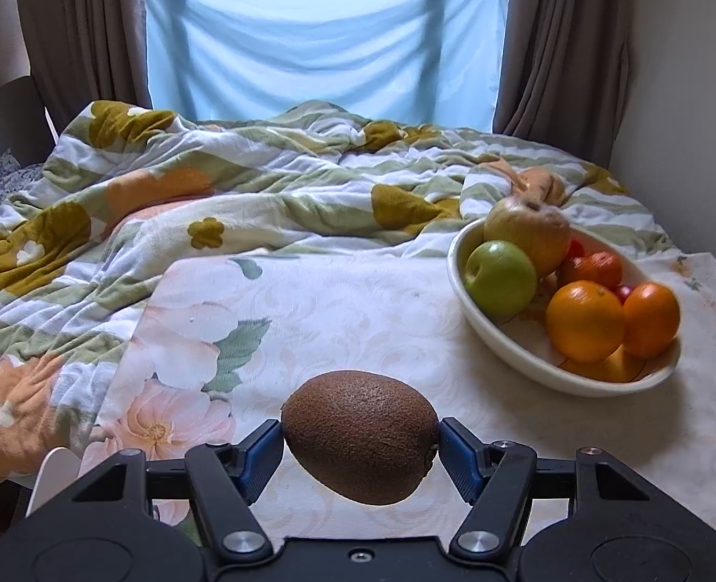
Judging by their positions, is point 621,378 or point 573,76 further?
point 573,76

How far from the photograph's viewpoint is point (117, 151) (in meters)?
0.80

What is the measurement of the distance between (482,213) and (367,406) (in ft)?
1.95

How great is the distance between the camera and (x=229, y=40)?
1.18 metres

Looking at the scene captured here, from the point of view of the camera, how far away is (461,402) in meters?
0.23

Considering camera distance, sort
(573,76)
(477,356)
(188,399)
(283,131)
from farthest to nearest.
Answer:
1. (573,76)
2. (283,131)
3. (477,356)
4. (188,399)

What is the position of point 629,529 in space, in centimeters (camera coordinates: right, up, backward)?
(5.1, -4.2, -5.1)

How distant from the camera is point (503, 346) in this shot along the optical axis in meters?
0.22

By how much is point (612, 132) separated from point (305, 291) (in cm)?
139.5

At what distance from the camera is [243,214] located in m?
0.67

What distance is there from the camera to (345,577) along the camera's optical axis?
0.05m

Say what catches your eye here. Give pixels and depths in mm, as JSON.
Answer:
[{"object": "bowl", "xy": [494, 332], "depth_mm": 225}, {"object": "kiwi", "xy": [359, 437], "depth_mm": 118}]

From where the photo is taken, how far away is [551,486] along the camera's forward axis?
8.3 cm

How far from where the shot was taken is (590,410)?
8.68 inches

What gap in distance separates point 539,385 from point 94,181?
992mm

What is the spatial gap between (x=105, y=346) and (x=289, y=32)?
121.9 cm

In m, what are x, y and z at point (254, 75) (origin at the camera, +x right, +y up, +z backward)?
(-0.374, 0.798, -1.273)

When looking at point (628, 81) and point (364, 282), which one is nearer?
point (364, 282)
